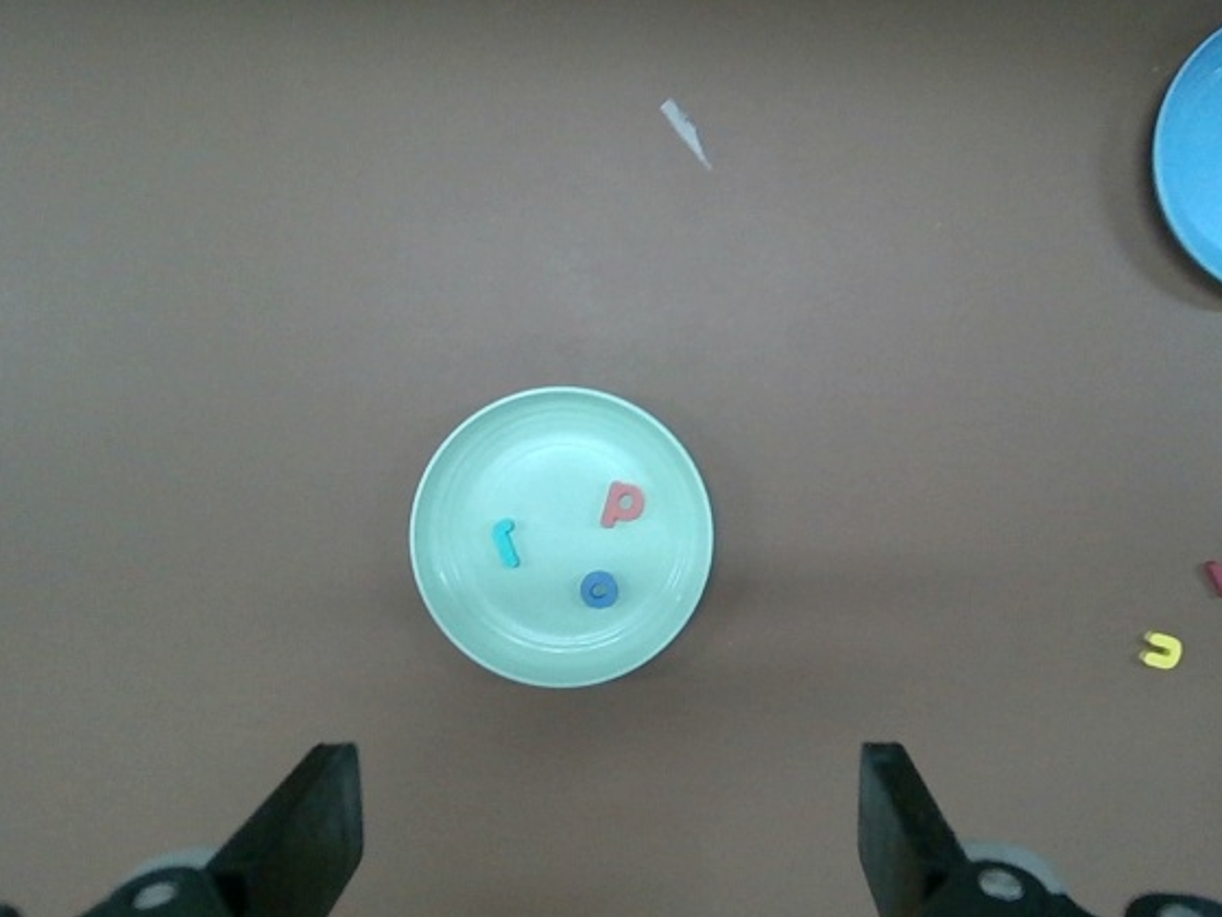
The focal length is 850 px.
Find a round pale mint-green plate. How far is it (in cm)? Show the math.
Location: (540, 455)
Edges: (411, 537), (712, 537)
Size in the image = 712 − 411 = 301 px
Real size ≈ 19.6 cm
Distance from the camera = focal length × real size ÷ size in the image = 850 × 19.6 ÷ 301 = 55.3 cm
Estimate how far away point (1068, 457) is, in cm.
58.6
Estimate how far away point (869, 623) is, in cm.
58.7
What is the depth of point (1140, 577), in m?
0.59
